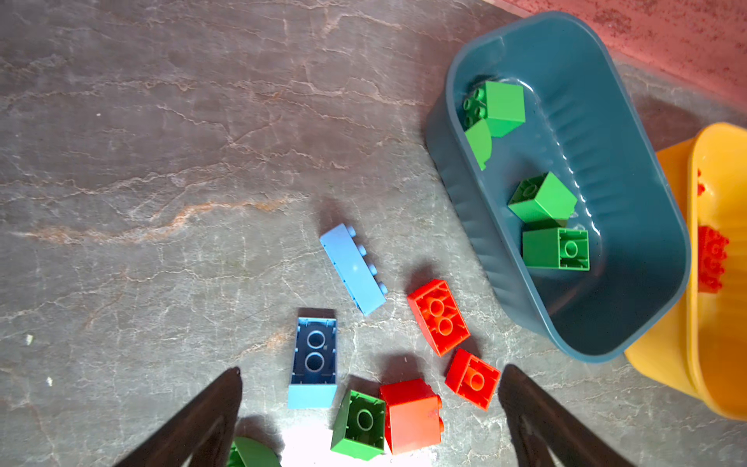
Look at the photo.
**Give the up/down error between the gripper's forward axis and the dark teal oblong plastic tub near column 582, row 138, measured in the wrist camera view.**
up: 49mm

**What is the separation between the fingertips and the yellow tub near column 681, row 365?**
approximately 298mm

**How far should the hand move laterally to line up with the dark teal oblong plastic tub near column 582, row 138?**
right: 210mm

**Estimate how much forward motion is left before the fingertips come level with the dark teal oblong plastic tub near column 582, row 138.**
approximately 204mm

